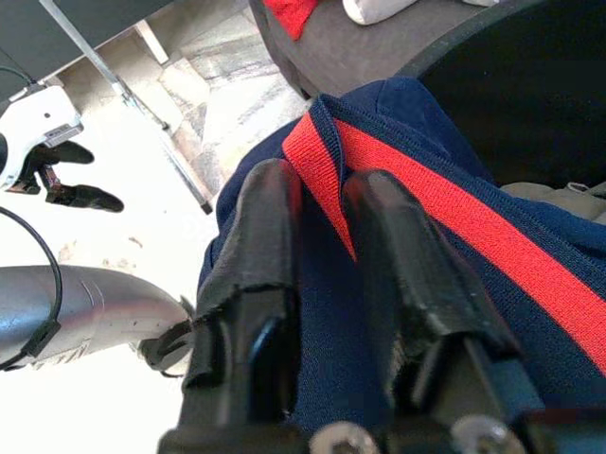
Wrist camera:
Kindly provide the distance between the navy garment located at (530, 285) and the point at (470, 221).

0.020 m.

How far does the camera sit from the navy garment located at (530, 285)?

0.092 m.

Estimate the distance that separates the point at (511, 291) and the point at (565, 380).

0.022 m.

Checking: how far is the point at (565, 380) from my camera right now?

0.088 m.

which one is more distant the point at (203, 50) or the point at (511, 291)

The point at (203, 50).

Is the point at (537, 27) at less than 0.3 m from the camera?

Yes.

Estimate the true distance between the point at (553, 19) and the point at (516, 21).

0.020 m.

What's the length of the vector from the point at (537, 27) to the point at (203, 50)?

1.100 m.

